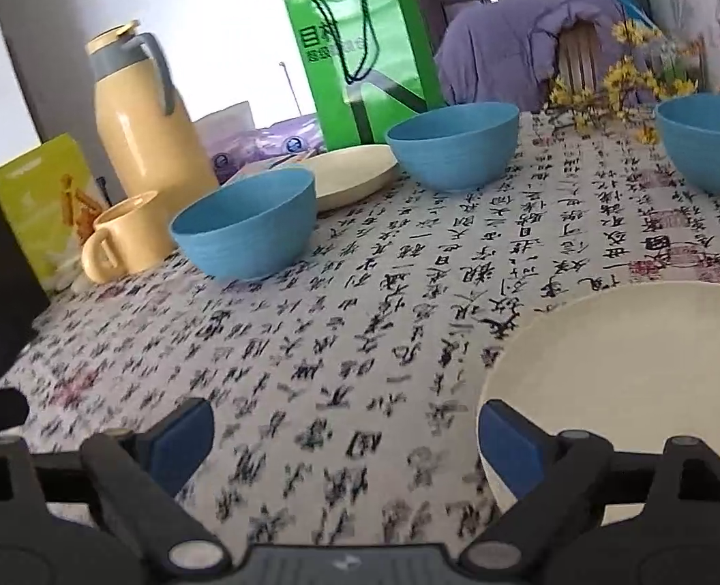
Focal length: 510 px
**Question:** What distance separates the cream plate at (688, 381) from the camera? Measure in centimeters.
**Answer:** ~22cm

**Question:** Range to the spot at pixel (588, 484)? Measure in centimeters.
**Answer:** ~7cm

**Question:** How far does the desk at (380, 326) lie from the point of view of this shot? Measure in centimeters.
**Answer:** ~35cm

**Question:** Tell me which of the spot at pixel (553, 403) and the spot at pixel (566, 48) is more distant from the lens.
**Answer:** the spot at pixel (566, 48)

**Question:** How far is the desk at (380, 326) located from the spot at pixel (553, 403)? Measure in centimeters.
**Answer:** ~15cm

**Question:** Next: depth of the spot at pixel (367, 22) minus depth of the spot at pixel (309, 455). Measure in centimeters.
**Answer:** ~36cm

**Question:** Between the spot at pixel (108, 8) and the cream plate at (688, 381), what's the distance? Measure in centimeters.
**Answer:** ~393cm

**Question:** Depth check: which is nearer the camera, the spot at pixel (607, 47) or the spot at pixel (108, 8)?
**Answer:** the spot at pixel (607, 47)

